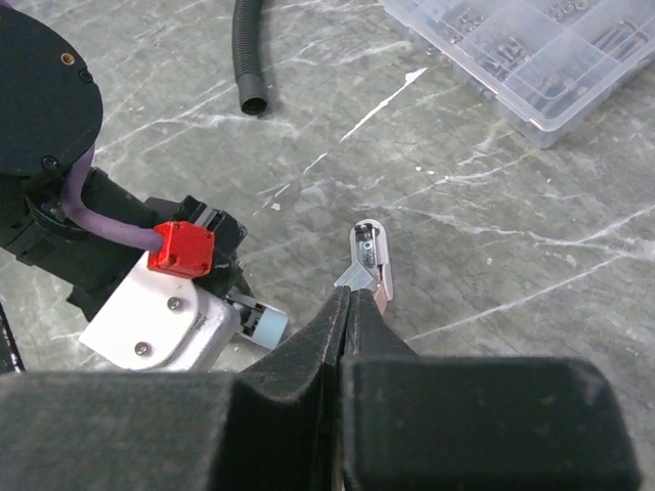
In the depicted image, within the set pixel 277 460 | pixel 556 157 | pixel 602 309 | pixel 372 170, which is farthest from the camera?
pixel 372 170

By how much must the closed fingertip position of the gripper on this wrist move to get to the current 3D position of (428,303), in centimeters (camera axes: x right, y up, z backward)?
(6.3, -2.3, -16.1)

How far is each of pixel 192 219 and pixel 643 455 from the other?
28.7 cm

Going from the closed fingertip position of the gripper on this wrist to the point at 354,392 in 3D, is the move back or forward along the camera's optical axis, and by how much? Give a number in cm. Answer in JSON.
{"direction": "back", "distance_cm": 11.7}

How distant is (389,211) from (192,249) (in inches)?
7.48

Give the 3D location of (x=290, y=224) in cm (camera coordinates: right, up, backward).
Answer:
(-3.0, 1.7, -36.9)

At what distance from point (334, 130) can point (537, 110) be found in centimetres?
16.8

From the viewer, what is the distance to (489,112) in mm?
344

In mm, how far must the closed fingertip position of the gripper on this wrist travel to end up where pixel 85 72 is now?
128

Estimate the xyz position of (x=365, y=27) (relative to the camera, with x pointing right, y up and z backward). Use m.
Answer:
(0.037, 0.206, -0.416)

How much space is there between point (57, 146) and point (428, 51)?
316 millimetres

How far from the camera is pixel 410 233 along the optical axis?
0.332m

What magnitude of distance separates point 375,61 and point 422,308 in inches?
9.04

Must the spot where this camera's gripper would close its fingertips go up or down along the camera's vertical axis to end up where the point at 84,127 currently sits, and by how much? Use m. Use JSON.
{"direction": "up", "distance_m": 0.060}

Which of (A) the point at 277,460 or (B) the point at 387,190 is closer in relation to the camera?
(A) the point at 277,460

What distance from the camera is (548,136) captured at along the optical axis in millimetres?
303

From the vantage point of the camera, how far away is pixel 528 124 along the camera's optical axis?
31.9 centimetres

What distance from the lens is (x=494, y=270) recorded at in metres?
0.302

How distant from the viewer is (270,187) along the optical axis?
0.387m

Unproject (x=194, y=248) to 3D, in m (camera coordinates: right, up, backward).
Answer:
(-0.054, -0.001, -0.188)

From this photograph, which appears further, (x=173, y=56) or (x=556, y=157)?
(x=173, y=56)

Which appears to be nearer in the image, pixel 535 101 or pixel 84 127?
pixel 84 127

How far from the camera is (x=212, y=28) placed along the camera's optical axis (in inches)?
18.99

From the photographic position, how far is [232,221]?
0.815 ft

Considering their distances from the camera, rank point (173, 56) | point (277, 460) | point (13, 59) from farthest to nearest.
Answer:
point (173, 56) > point (13, 59) > point (277, 460)

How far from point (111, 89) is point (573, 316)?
500mm

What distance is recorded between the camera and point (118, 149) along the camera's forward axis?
463 mm
